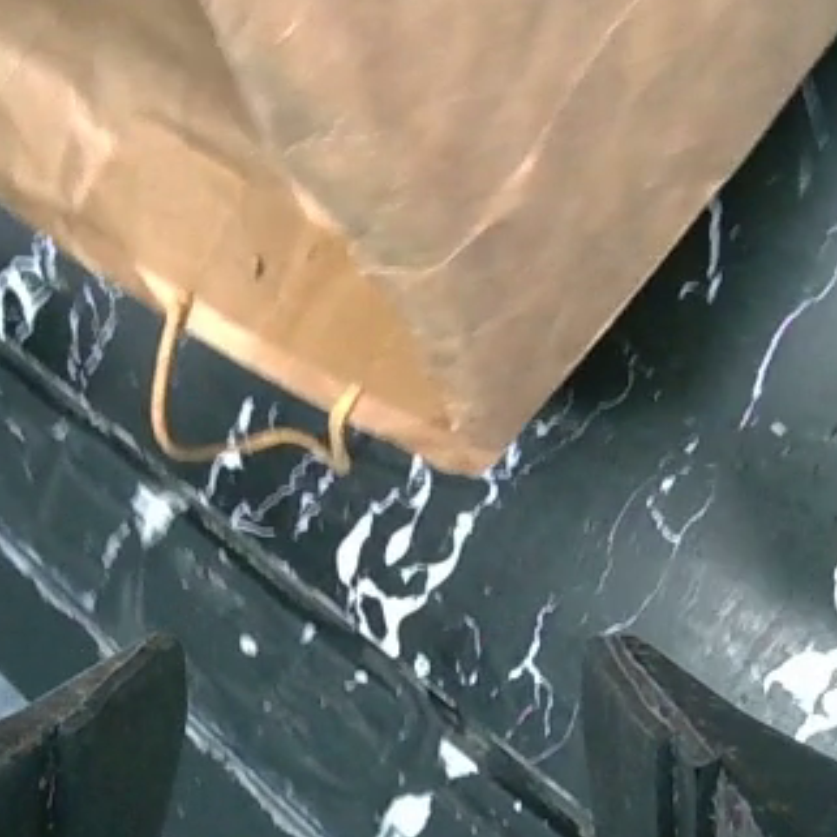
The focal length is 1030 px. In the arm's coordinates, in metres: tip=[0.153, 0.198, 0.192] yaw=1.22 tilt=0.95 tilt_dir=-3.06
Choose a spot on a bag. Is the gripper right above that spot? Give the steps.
Bag: at (389, 110)
Where the gripper would land: (702, 564)
Error right in the picture ≈ 0.004 m
Error up in the picture ≈ 0.075 m
Picture right, in the arm's axes = (cos(yaw), sin(yaw)) = (cos(1.22), sin(1.22)) = (0.344, 0.939)
Picture up, in the arm's axes = (-sin(yaw), cos(yaw)) = (-0.939, 0.344)
Move = error right × picture right + error up × picture up = 0.004 × (0.344, 0.939) + 0.075 × (-0.939, 0.344) = (-0.069, 0.030) m
Target = tip + move = (0.153, 0.198) + (-0.069, 0.030) = (0.084, 0.228) m
Distance to move = √((-0.069)² + 0.030²) = 0.075 m
Lined up (within 0.02 m)? 0.075 ≥ 0.02, so no
